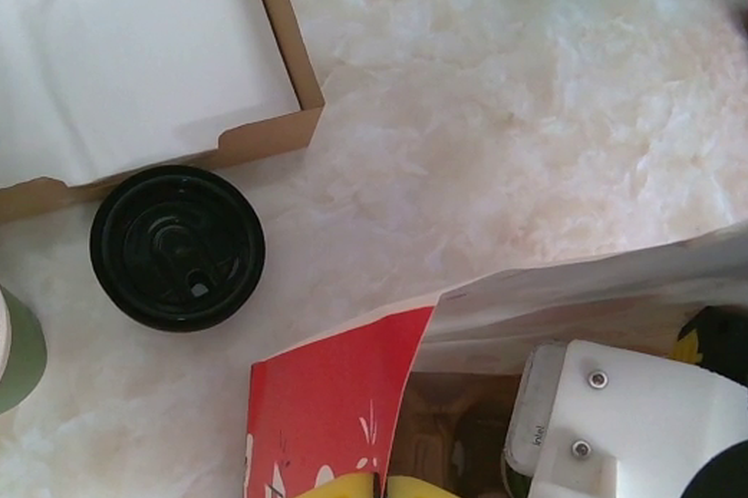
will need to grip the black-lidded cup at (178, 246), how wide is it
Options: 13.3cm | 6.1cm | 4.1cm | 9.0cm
9.0cm
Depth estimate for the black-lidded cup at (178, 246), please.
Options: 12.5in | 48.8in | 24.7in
12.5in
